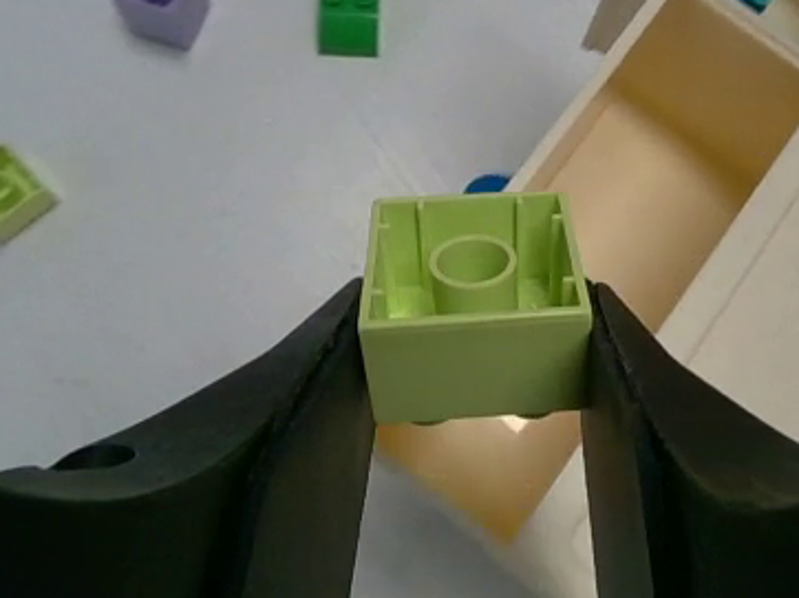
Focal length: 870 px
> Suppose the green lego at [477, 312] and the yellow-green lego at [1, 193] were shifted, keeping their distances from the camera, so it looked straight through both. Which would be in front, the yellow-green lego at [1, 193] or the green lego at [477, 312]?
the green lego
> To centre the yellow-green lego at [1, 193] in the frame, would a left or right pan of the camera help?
left
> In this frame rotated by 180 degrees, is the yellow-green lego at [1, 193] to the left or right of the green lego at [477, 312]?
right
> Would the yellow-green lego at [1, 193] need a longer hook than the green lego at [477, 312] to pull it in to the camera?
yes
